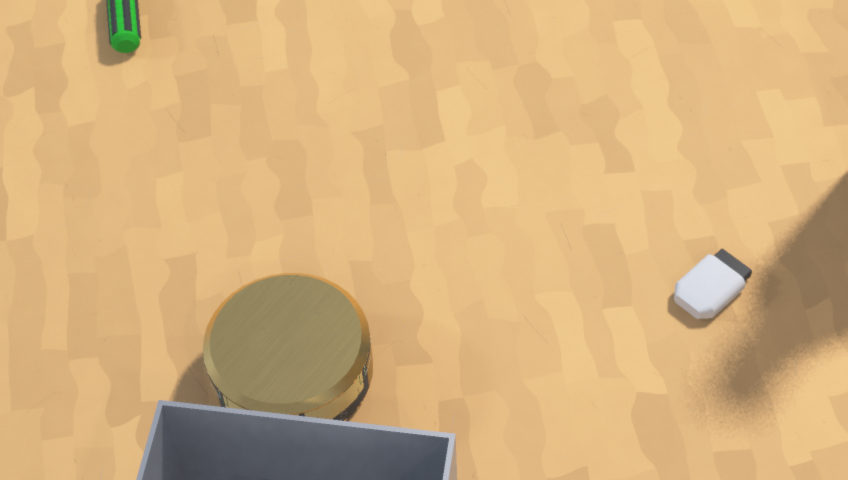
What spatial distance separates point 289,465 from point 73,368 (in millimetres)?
140

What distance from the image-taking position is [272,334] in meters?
0.82

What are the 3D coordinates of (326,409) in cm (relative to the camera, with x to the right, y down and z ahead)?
(-4.8, 8.4, 80.2)

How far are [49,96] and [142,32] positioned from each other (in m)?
0.07

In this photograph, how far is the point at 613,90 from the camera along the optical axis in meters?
0.95

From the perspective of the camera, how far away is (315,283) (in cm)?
83.5

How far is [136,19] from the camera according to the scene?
0.98 meters

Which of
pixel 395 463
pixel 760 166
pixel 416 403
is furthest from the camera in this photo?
pixel 760 166

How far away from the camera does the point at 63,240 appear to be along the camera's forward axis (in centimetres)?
90.0

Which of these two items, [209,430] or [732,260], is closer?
[209,430]

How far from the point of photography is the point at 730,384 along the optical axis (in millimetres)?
831

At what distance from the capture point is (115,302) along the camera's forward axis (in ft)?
2.87

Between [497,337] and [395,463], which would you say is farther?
[497,337]

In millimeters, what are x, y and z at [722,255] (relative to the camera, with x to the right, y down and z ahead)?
(161, 8, 868)

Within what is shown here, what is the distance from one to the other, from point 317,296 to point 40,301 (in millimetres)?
160

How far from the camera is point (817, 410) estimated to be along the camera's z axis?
2.693 feet

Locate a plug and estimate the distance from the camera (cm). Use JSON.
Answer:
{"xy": [711, 284], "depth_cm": 85.5}

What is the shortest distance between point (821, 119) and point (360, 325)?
1.007 feet
